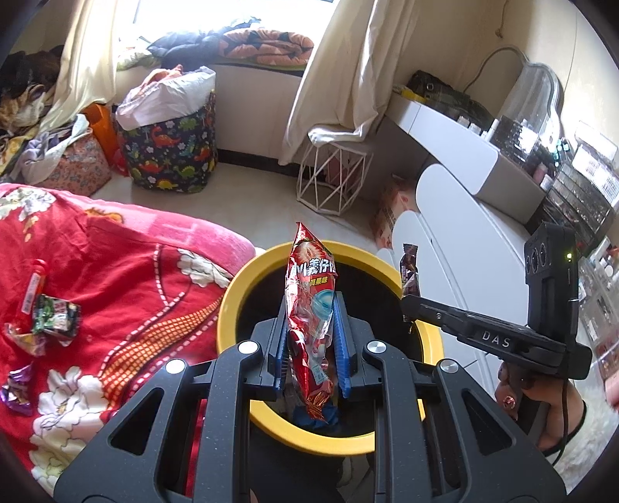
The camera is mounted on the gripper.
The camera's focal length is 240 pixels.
proximity winner the red snack bag at (x=311, y=293) vs the red bedspread at (x=116, y=271) = red snack bag
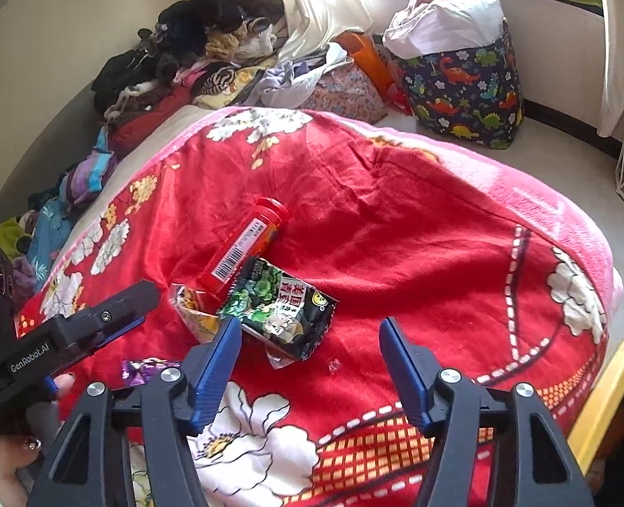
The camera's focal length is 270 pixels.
proximity winner the dinosaur-print bag at (x=464, y=90) vs the dark green snack packet at (x=279, y=308) = dark green snack packet
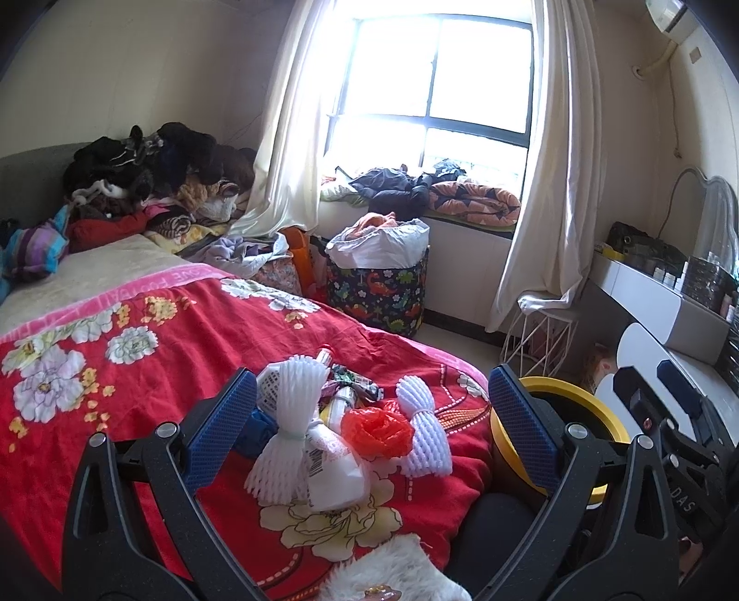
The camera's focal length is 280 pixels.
proximity winner the red flowered blanket at (x=153, y=370) vs the barcode label at (x=316, y=463) = barcode label
